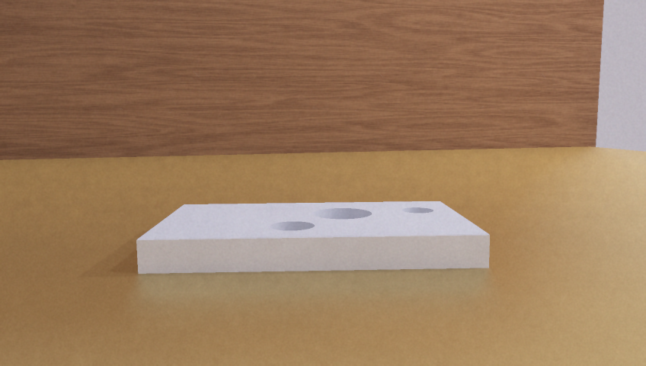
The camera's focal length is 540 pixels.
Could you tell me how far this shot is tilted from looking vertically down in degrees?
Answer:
83 deg
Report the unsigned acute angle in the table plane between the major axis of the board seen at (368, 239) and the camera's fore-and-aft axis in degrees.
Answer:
88 deg
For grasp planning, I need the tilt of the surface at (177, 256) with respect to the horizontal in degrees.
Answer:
90 deg
